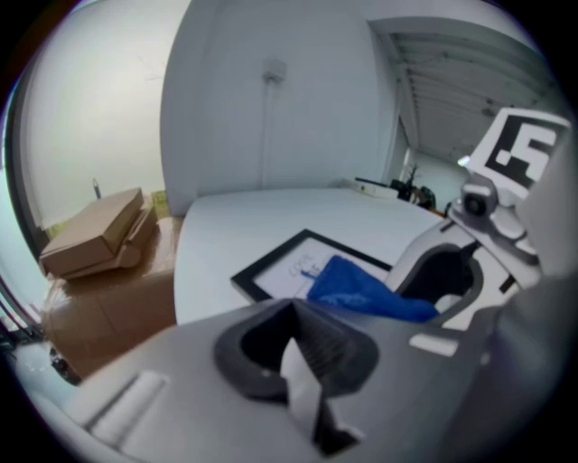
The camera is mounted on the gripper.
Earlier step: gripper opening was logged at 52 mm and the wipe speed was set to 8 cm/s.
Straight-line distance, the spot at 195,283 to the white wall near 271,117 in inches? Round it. 23 inches
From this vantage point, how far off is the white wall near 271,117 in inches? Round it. 17 inches
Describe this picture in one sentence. A robot gripper reaches over a white table where a blue cloth lies across a black-framed white board, with cardboard boxes off to the left.
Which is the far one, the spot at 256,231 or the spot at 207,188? the spot at 207,188
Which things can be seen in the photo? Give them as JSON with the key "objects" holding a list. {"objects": ["white table", "blue cloth", "black-framed white board", "cardboard boxes", "robot gripper", "black and white square marker", "white wall"]}
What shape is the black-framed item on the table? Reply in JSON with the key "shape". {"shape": "rectangular"}
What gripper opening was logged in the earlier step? The gripper opening was logged at 52 mm.
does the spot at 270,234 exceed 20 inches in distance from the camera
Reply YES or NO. NO
